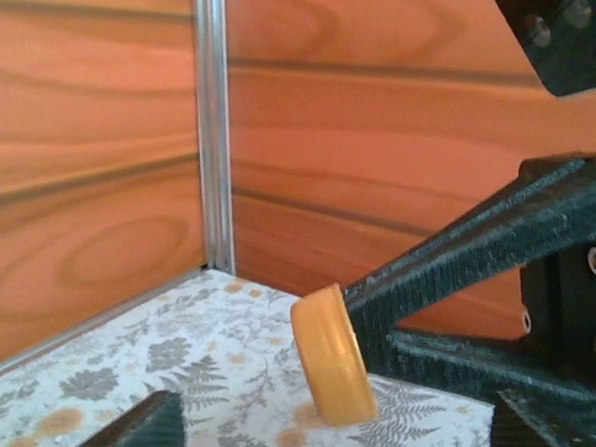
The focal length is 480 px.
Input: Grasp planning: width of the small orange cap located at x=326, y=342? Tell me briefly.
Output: Something like 1.2cm.
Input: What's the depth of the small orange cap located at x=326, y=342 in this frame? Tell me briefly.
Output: Approximately 10.1cm.
